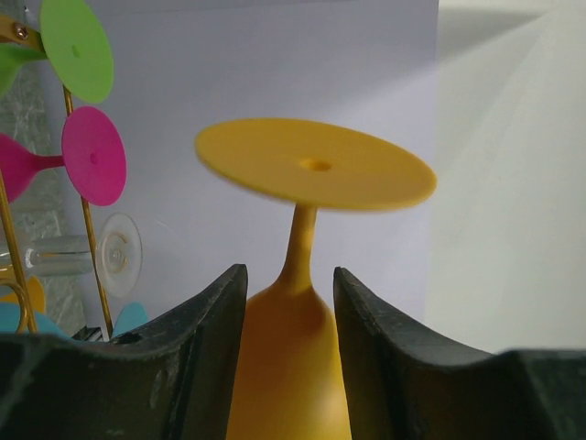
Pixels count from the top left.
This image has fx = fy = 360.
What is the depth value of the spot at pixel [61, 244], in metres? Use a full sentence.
Seen from the camera, the spot at pixel [61, 244] lies at a depth of 0.305 m.
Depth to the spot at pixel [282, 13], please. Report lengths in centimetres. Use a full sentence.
The range from the camera to the spot at pixel [282, 13] is 78.9 cm.
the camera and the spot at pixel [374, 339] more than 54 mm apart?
yes
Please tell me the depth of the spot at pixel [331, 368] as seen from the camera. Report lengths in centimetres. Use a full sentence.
The distance from the camera to the spot at pixel [331, 368] is 13.3 cm.
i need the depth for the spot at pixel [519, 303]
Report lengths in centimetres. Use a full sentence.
Measured from the camera, the spot at pixel [519, 303] is 107.4 cm away.
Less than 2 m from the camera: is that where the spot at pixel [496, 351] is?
yes
